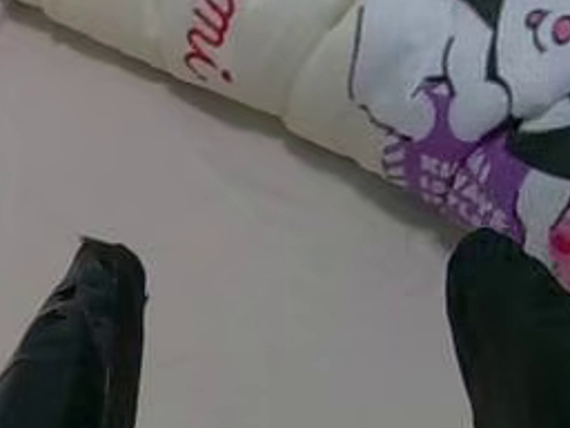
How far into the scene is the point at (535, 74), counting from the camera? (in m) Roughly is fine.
approx. 0.35 m
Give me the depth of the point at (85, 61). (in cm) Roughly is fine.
approx. 52 cm
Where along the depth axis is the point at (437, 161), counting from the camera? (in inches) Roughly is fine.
approx. 15 in
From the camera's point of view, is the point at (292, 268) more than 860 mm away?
no
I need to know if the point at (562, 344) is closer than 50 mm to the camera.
no
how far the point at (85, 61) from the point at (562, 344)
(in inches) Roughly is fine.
approx. 18 in
